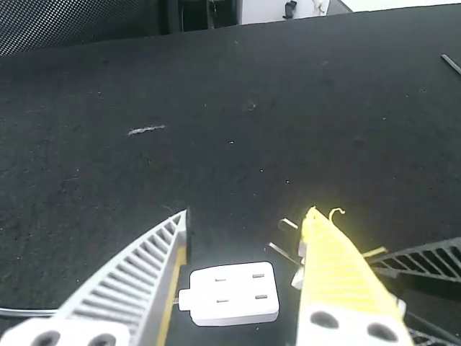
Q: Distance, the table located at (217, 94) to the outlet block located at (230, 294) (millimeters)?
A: Approximately 227 millimeters
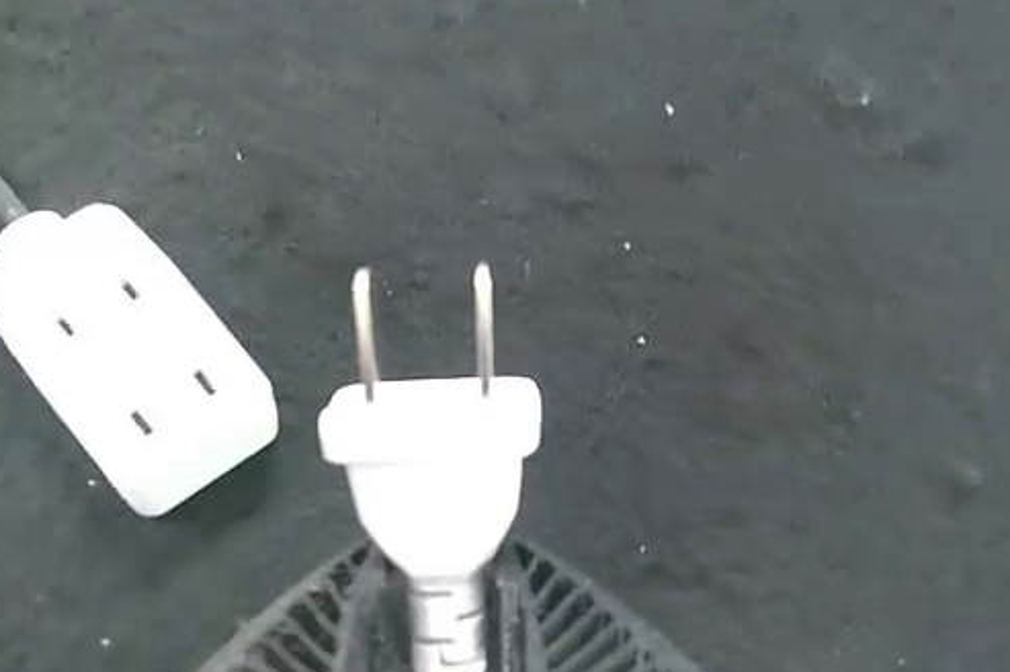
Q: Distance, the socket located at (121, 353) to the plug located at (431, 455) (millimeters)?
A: Approximately 72 millimeters
